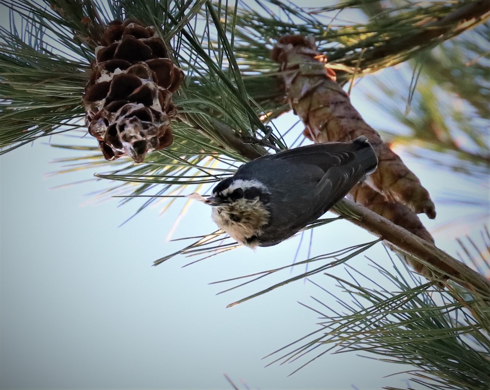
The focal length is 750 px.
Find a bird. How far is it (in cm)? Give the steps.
Position in the image: (287, 190)
Edge pixels: (214, 221), (374, 152)
Apparent size = sqrt((374 - 214)**2 + (221 - 152)**2) = 174 px
Actual size ~ 9.0 cm
Depth = focal length * actual size / apparent size = 750 * 9.0 / 174 = 38.8 cm
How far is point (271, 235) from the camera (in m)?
0.387
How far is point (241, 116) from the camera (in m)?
0.384
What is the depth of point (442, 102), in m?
0.563
